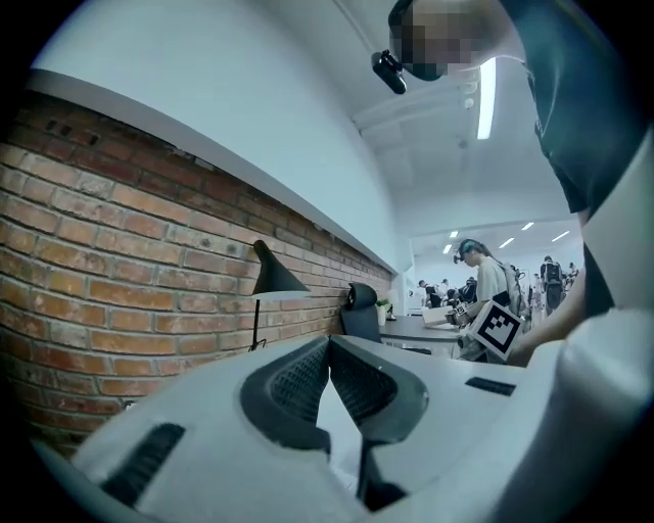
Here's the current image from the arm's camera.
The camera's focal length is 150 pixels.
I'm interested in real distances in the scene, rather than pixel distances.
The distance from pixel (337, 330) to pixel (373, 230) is 90 cm.
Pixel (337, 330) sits 96 cm from the camera.
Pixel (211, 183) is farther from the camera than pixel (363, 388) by 34 cm.
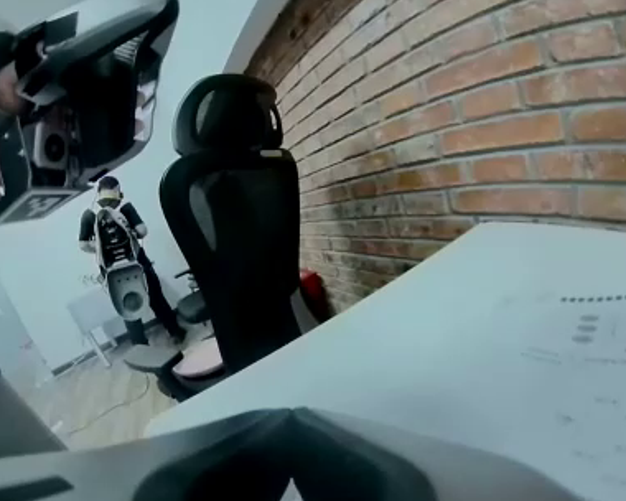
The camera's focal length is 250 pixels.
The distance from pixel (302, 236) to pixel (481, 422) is 104 cm.
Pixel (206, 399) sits 19 cm from the camera.
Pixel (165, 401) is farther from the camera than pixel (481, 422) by 121 cm.
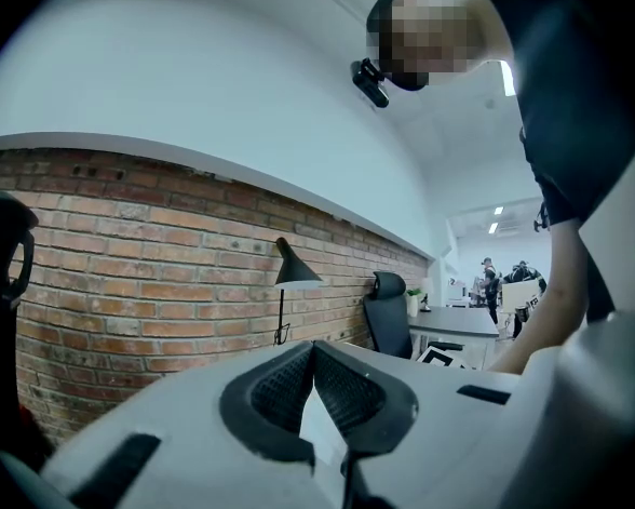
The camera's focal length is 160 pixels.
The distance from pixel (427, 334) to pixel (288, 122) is 160 cm.
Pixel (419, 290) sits 145 cm from the camera.
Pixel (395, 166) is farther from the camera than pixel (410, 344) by 38 cm.
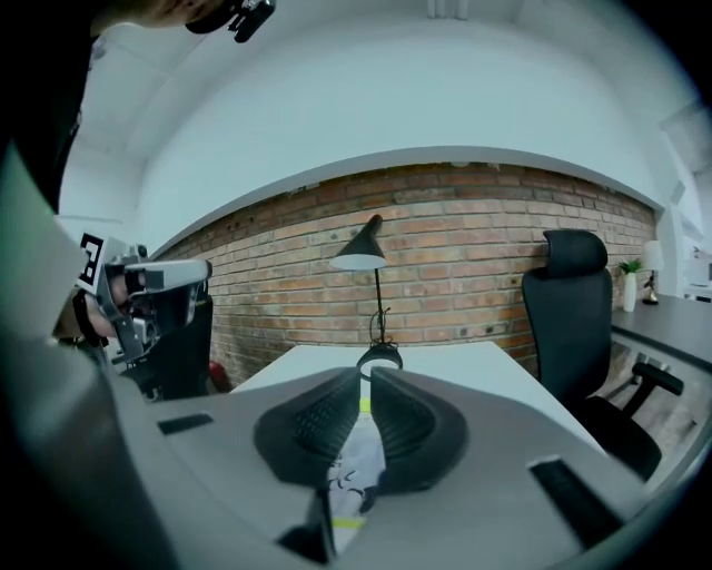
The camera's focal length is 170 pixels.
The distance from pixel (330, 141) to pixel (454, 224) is 54 cm.
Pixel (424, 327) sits 61 cm from the camera.
